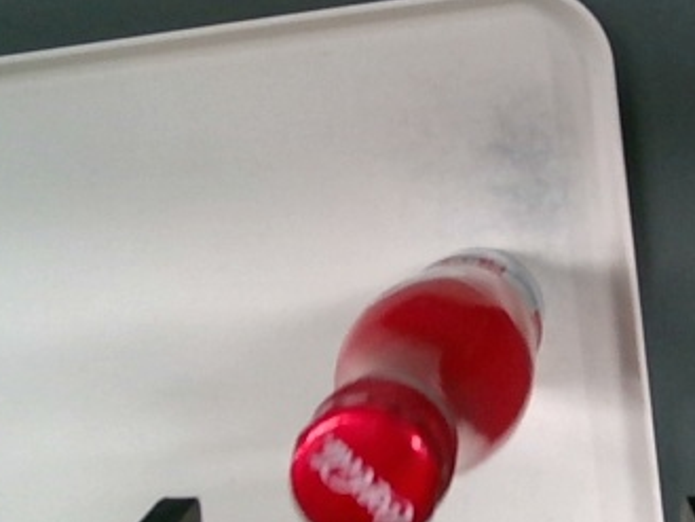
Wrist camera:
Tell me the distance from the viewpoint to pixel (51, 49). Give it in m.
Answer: About 0.347 m
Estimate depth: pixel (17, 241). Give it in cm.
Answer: About 35.8 cm
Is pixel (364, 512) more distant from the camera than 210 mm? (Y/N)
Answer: N
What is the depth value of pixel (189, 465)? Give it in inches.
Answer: About 13.8 in
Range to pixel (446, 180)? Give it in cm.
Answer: About 31.4 cm
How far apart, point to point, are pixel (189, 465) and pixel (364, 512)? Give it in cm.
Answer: About 22.5 cm
